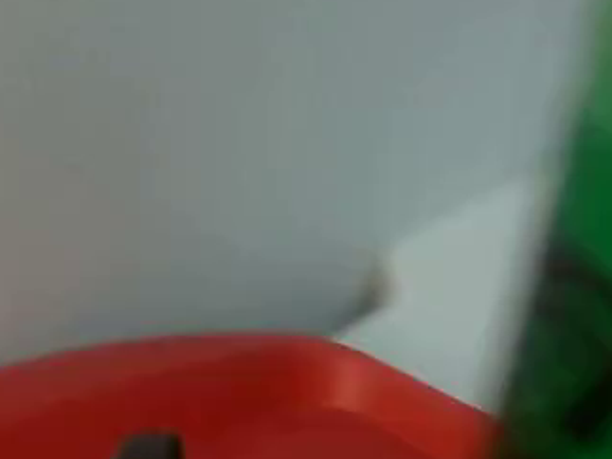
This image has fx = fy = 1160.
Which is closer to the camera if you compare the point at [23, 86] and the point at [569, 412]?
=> point at [569, 412]
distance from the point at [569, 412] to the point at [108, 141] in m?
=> 0.202
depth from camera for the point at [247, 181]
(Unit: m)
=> 0.351
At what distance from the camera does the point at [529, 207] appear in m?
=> 0.504
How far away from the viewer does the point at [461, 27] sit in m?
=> 0.428
